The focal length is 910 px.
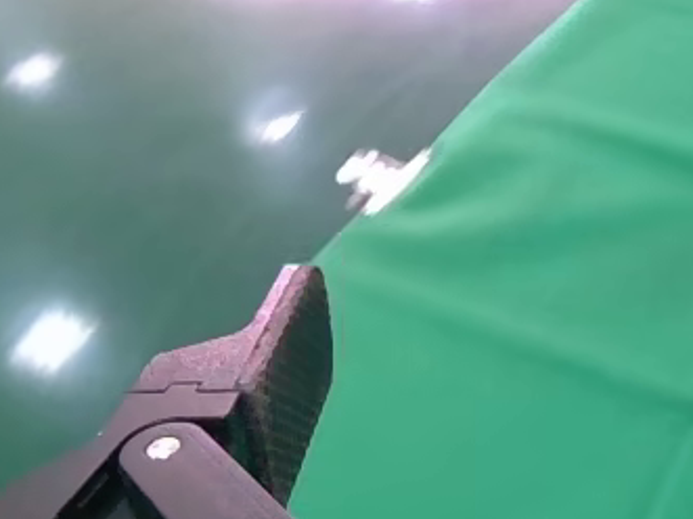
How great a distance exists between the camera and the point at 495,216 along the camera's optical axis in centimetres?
71.7

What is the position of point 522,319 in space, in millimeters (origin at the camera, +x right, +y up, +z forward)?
(126, -43, 647)

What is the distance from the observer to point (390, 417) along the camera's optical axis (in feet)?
1.97

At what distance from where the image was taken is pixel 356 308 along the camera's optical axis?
2.174 ft

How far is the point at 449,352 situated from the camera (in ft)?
2.08

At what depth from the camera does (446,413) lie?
59.9cm

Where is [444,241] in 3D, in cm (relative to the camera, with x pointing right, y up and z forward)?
(7.6, 1.4, 70.0)

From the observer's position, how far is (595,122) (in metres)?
0.78

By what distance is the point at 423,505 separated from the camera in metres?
0.55

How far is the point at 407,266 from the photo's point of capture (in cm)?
68.4

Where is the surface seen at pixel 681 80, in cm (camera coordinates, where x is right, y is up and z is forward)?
(31.1, 16.9, 80.9)

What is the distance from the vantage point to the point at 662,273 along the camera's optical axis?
0.66m

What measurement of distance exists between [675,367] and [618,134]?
0.25 metres

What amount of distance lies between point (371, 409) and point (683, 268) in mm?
258
